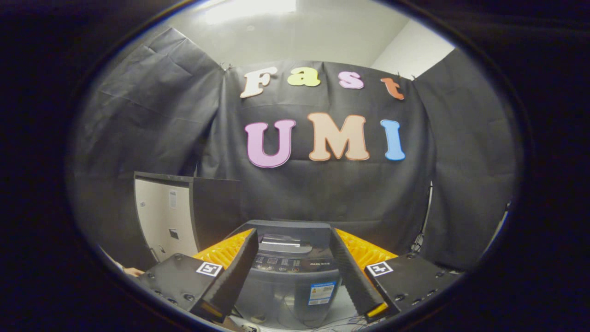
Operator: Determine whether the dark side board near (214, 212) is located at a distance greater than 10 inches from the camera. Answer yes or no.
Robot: yes
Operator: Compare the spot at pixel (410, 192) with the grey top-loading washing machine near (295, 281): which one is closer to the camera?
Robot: grey top-loading washing machine near (295, 281)
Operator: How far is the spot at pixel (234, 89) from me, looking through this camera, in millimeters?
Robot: 851
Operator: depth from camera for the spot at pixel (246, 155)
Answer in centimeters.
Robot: 82.3
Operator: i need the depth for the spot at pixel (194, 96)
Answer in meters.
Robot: 0.663
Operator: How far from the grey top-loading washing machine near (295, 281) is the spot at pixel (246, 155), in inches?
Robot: 29.4
